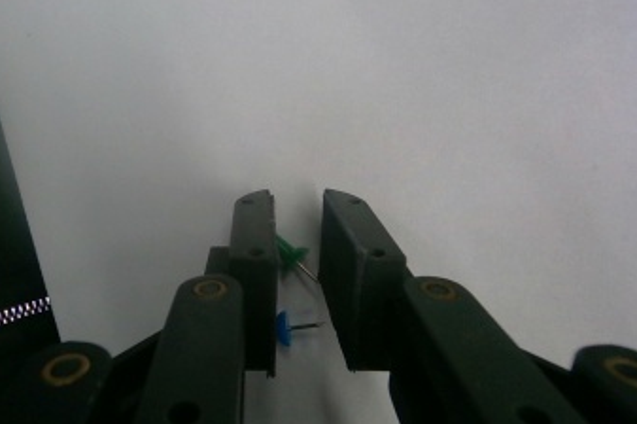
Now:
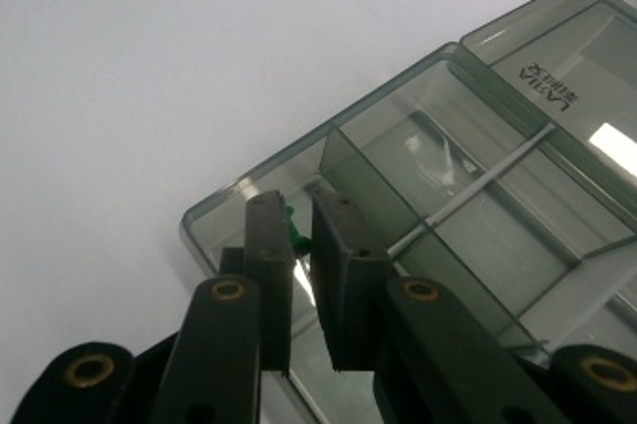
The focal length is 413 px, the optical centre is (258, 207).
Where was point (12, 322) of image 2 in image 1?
out of view
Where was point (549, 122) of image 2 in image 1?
out of view
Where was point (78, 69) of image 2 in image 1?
out of view
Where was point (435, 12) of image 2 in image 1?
out of view
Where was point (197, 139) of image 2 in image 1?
out of view
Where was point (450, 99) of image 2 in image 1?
out of view
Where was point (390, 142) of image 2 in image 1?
out of view
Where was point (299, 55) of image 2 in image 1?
out of view
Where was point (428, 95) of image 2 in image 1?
out of view
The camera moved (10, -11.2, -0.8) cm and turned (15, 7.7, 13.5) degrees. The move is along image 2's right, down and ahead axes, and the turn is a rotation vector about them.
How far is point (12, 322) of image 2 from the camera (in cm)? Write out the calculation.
Match in image 1: out of view, so can't triangulate
Estimated depth ≈ 16.0 cm
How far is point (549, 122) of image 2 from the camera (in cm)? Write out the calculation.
Match in image 1: out of view, so can't triangulate
Estimated depth ≈ 14.6 cm
